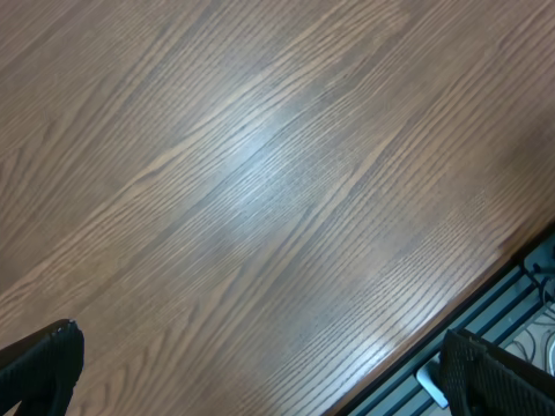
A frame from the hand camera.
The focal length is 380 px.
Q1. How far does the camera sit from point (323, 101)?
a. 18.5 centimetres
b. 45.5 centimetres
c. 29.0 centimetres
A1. b.

